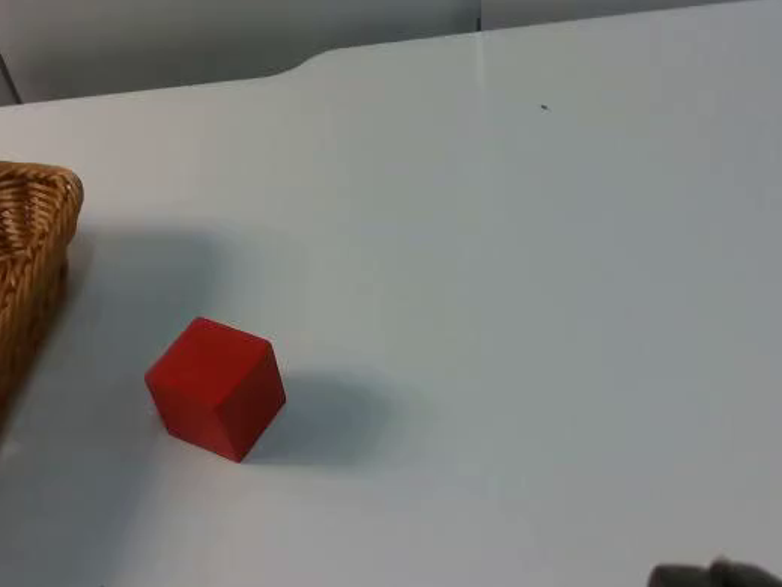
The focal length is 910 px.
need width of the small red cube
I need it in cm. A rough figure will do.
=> 7
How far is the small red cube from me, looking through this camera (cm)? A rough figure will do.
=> 47
